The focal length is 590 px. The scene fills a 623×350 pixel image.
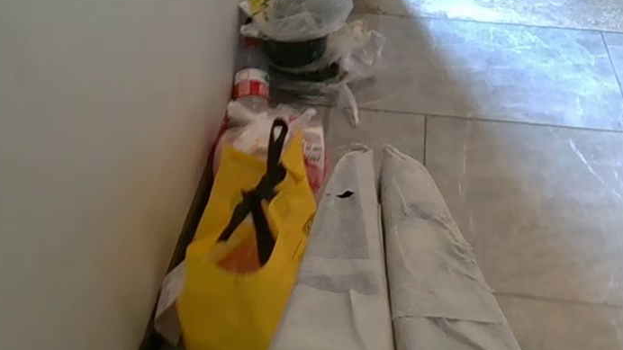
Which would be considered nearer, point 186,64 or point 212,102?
point 186,64

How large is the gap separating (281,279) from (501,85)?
2.687 ft

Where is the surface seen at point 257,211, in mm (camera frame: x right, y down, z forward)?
(-66, 46, 714)

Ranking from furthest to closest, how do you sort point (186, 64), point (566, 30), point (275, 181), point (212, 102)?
1. point (566, 30)
2. point (212, 102)
3. point (186, 64)
4. point (275, 181)

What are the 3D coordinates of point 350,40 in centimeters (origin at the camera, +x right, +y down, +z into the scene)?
(7.9, -27.2, 120.3)

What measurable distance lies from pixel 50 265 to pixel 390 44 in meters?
1.016

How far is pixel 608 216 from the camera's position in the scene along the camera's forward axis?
1.002 meters

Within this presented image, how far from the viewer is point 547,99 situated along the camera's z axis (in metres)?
1.232

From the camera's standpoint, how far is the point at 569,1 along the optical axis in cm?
152.5

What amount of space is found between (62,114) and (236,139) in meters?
0.408

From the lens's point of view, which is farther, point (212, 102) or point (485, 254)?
point (212, 102)

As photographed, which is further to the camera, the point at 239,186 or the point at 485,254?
the point at 485,254

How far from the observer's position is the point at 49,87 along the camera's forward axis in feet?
1.734

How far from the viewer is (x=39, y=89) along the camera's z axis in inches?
20.20

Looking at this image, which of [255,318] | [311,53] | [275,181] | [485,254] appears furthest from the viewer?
[311,53]

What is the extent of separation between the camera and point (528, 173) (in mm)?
1079

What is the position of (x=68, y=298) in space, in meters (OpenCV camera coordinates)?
(-0.249, 0.127, 0.597)

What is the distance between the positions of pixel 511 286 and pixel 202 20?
0.642 meters

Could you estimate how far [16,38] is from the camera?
1.561 feet

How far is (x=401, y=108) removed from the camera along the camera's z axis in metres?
1.217

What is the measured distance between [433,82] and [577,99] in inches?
11.93

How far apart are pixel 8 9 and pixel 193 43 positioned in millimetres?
444

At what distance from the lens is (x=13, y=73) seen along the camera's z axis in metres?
0.474
